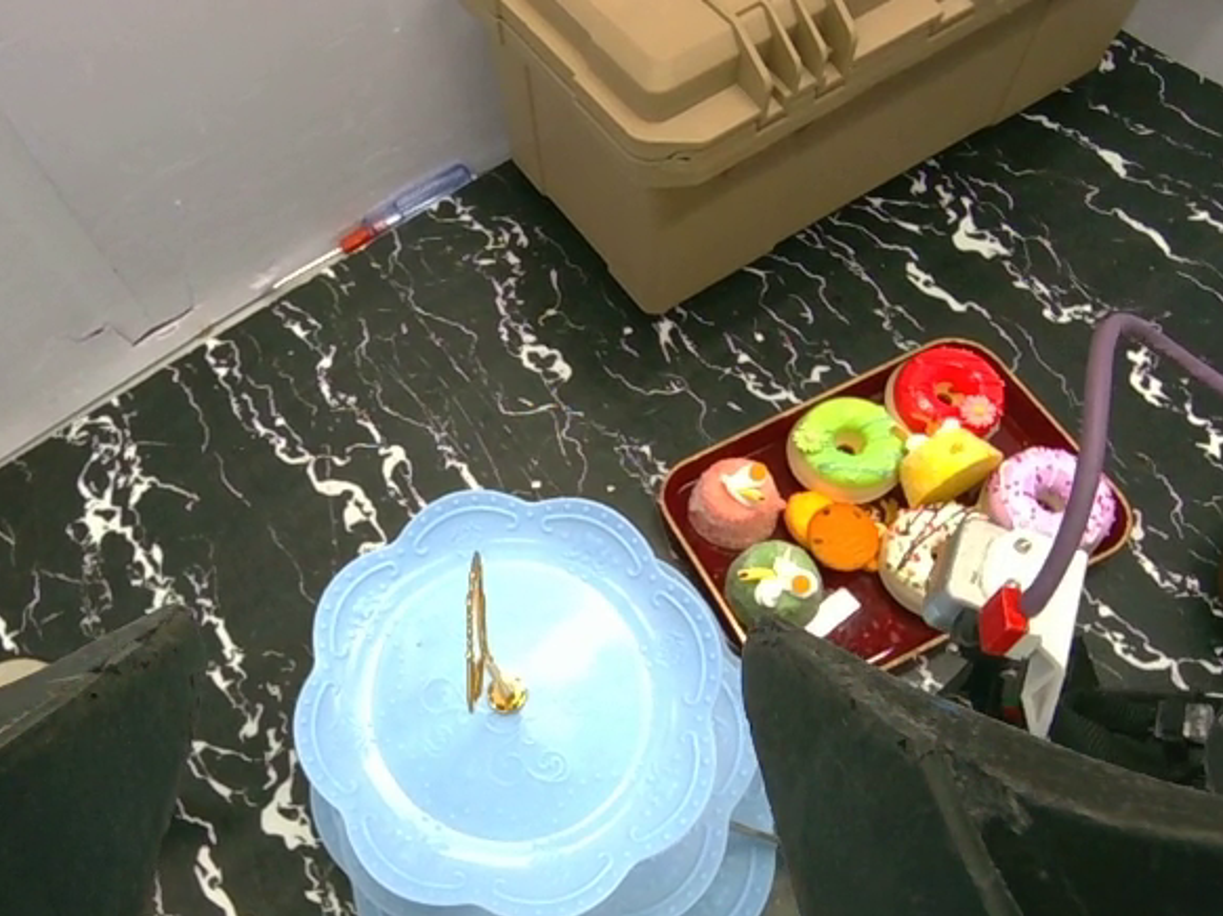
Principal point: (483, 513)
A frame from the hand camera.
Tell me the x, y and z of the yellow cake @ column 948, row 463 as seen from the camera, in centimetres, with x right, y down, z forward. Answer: (26.6, -2.9, 51.7)
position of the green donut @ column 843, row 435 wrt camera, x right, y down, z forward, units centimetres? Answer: (22.4, -4.8, 56.3)
